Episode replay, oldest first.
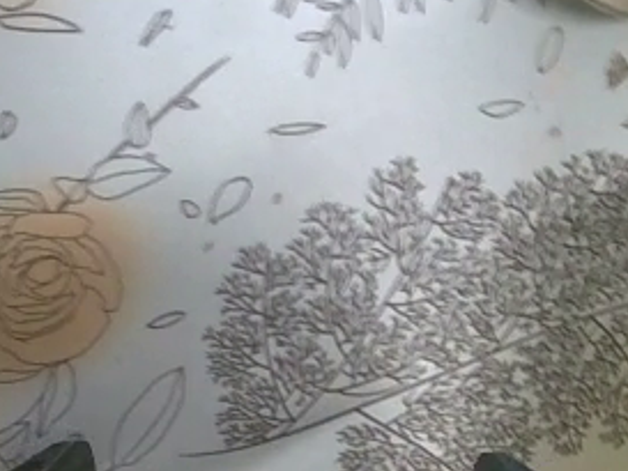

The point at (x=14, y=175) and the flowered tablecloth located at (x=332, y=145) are 4.9 centimetres apart.
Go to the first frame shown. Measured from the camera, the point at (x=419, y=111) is 15.1 centimetres away.
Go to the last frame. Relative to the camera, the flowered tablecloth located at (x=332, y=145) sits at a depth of 14.7 centimetres.
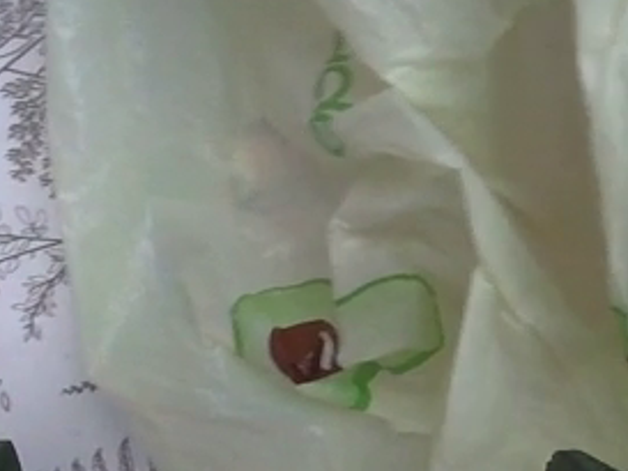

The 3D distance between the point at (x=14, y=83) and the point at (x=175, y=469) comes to 10.8 centimetres.
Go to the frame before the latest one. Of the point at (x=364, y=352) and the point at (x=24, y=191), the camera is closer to the point at (x=24, y=191).
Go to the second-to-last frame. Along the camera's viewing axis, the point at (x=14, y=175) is 13.0 centimetres out.
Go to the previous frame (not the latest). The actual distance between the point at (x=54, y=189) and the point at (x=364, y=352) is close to 6.2 centimetres.
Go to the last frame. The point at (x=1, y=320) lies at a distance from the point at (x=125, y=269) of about 3.9 centimetres.
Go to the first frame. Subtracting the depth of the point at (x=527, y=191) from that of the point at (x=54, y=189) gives -3.2 centimetres.
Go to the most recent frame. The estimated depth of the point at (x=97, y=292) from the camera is 22.8 centimetres.
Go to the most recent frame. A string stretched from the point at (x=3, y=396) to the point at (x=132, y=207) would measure 6.3 centimetres.
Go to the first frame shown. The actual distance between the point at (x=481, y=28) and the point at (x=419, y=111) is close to 1.6 centimetres.
